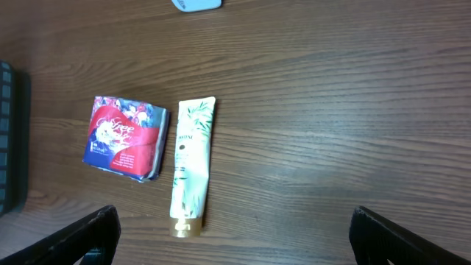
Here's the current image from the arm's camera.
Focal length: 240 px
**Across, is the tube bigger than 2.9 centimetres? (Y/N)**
Y.

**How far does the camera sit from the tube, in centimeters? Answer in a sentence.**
Along the camera's viewing axis, the tube is 38.2 centimetres out.

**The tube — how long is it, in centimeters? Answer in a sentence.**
End to end, the tube spans about 20.8 centimetres.

